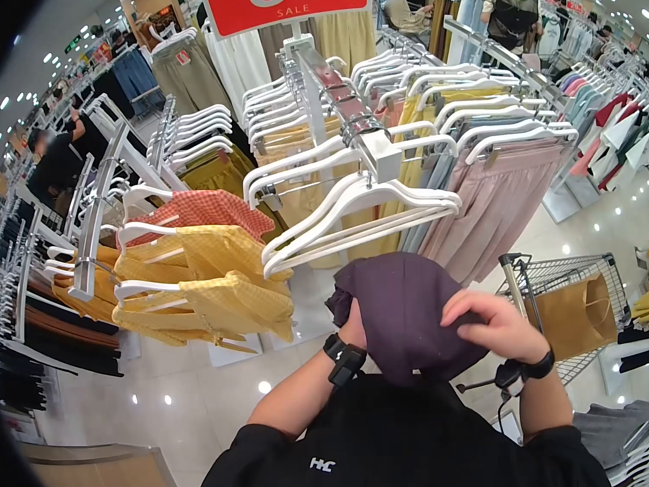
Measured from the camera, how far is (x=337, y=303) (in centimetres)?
41.6

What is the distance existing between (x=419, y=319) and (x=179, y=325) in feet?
1.781

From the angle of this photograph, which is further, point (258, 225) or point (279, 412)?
point (258, 225)

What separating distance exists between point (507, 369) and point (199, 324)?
24.81 inches

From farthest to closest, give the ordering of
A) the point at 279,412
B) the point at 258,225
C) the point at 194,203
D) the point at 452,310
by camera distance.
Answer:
the point at 258,225
the point at 194,203
the point at 279,412
the point at 452,310

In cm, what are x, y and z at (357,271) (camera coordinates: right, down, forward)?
(4.8, 4.0, 37.7)

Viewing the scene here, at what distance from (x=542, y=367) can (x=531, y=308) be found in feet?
1.793

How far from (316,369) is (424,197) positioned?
342 millimetres

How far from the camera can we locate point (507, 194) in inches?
19.98

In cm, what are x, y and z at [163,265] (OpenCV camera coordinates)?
(-39.6, 5.2, 55.3)

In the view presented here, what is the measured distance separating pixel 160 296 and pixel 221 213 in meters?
0.234

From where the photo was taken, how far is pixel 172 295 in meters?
0.436

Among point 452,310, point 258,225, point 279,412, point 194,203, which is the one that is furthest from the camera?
point 258,225

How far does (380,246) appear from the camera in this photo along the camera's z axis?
116.1 centimetres

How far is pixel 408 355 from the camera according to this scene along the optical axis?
12.07 inches

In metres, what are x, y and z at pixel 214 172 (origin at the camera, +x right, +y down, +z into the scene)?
(-0.351, -0.221, 0.759)

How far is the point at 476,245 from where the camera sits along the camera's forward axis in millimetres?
716

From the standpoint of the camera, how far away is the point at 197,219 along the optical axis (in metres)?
0.561

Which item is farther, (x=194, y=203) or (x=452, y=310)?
(x=194, y=203)

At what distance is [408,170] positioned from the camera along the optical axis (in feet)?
2.368

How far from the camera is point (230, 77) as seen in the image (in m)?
1.557

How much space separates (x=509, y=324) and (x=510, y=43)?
7.422ft
